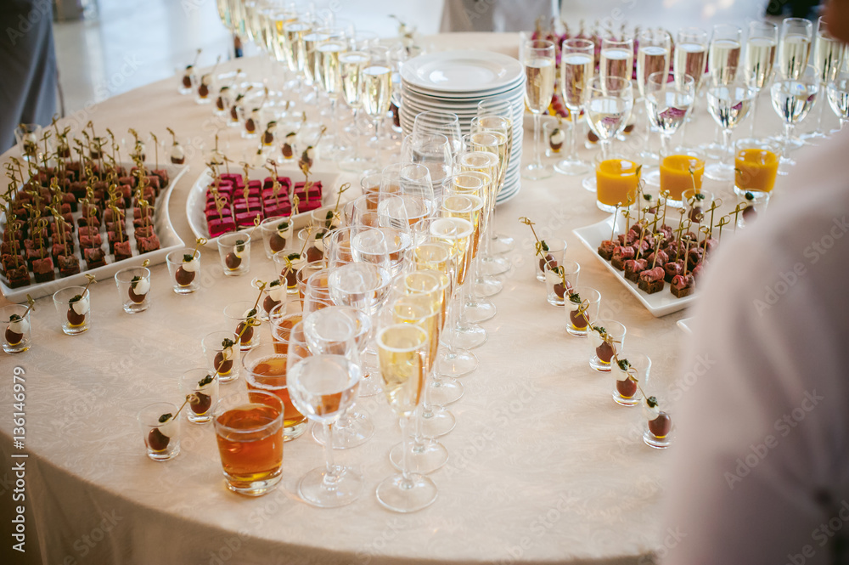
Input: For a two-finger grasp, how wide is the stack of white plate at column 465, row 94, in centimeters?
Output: roughly 18.5 centimeters
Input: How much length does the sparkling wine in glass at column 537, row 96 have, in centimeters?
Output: roughly 19.9 centimeters
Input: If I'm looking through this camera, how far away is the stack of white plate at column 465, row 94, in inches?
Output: roughly 61.9 inches
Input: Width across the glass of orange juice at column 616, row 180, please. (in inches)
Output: roughly 3.1 inches
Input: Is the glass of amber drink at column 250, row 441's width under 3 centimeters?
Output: no
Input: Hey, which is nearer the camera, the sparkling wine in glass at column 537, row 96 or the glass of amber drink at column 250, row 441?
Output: the glass of amber drink
